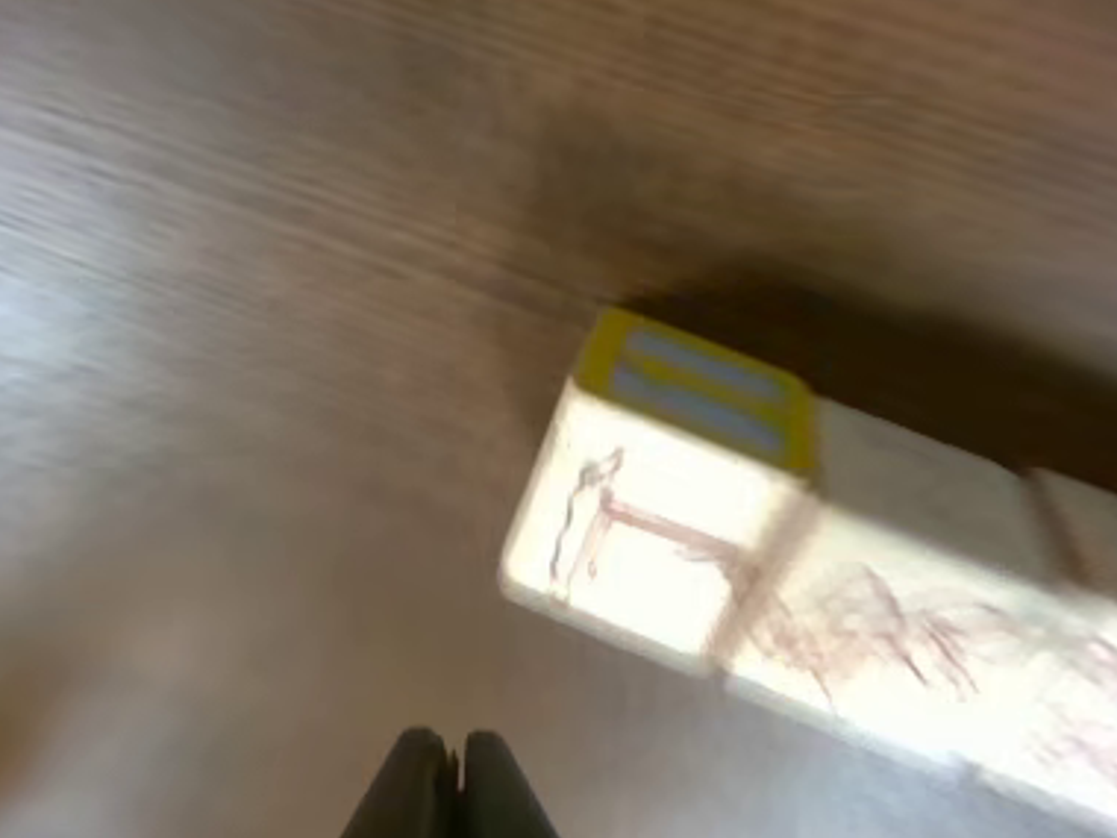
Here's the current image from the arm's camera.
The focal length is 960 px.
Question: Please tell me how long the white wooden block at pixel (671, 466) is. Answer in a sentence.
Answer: It's 0.039 m long.

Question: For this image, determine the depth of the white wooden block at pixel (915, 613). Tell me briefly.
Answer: Roughly 0.107 m from the viewpoint.

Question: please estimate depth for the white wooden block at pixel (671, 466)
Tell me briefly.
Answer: About 0.106 m from the camera.

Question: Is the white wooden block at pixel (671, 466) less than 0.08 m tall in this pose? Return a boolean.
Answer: True

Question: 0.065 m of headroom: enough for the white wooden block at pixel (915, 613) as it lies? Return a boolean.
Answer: True

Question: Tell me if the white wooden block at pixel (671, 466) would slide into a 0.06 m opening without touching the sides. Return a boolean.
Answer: True

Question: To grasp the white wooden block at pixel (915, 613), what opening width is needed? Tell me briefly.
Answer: Looks like 0.028 m.

